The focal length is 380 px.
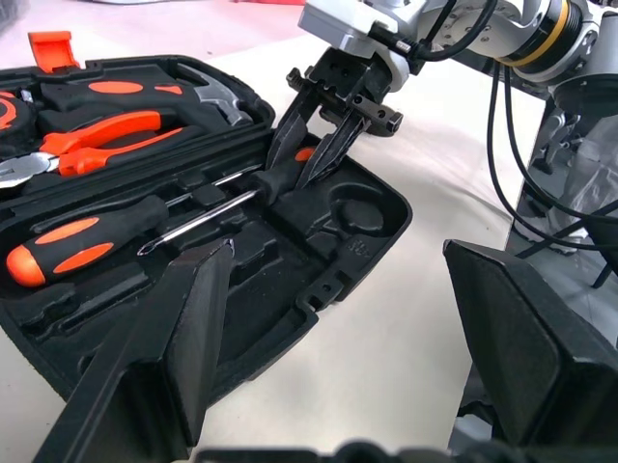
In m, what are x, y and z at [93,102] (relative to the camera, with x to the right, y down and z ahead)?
(-0.153, -0.092, 0.267)

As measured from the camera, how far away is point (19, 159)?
0.214 m

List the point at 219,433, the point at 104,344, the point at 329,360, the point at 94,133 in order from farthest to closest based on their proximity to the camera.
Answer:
the point at 94,133 → the point at 329,360 → the point at 219,433 → the point at 104,344

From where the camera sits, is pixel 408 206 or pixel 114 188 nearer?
pixel 114 188

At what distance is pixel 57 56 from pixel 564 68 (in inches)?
15.68

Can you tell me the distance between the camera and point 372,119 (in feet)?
0.855

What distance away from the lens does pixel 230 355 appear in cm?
17.7

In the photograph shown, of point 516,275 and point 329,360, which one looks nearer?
point 516,275

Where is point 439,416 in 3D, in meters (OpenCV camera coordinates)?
(0.069, 0.096, 0.195)

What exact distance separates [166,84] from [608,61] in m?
0.345

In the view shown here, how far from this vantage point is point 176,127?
295 millimetres

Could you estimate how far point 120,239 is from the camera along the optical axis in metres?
0.198

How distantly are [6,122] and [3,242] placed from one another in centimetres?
9.1

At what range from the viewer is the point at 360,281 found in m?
0.225

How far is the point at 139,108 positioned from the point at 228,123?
66 millimetres

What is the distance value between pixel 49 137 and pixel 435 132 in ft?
1.247

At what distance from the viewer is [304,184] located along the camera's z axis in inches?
10.56

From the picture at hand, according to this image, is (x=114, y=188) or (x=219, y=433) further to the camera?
(x=114, y=188)

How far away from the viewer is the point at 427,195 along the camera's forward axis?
34.4 cm

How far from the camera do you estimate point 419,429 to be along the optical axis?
0.187m

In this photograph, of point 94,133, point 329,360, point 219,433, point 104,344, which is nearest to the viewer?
point 104,344

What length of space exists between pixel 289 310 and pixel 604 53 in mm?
302

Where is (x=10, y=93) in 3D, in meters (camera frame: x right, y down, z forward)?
(-0.204, -0.096, 0.256)
